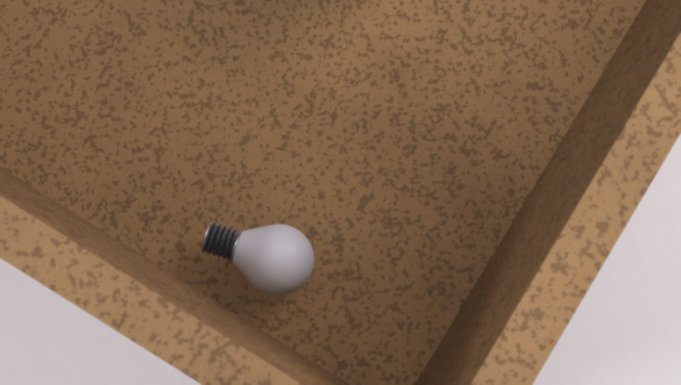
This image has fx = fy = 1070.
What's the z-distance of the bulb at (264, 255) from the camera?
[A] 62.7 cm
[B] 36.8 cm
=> B
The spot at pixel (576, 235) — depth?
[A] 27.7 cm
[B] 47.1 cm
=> A
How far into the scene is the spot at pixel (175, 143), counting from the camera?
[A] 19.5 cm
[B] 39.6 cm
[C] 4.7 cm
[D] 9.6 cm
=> B
